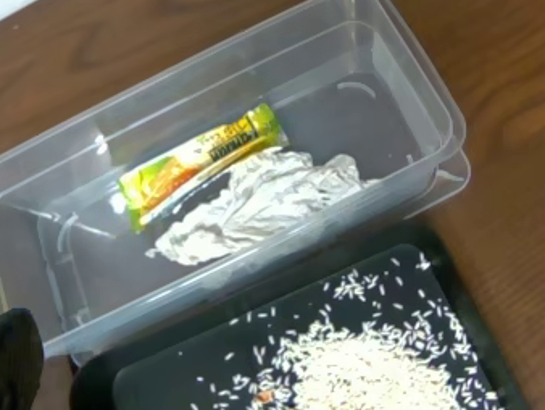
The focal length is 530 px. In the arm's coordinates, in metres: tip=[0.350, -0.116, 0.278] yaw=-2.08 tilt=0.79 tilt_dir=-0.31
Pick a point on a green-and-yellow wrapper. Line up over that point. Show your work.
Green-and-yellow wrapper: at (158, 183)
Spot straight below the gripper: (373, 355)
Error right in the image ≈ -0.156 m
Error up in the image ≈ 0.121 m
Image right, in the arm's axes = (cos(yaw), sin(yaw)) = (cos(-2.08), sin(-2.08)) = (-0.487, -0.873)
Image up, in the arm's axes = (-sin(yaw), cos(yaw)) = (0.873, -0.487)
Move = error right · image right + error up · image up = -0.156 · (-0.487, -0.873) + 0.121 · (0.873, -0.487) = (0.182, 0.077) m
Goal = tip + move = (0.350, -0.116) + (0.182, 0.077) = (0.532, -0.039) m
Length of the move = √(0.182² + 0.077²) = 0.198 m
Lined up before the move (within 0.02 m)? 0.198 ≥ 0.02, so no
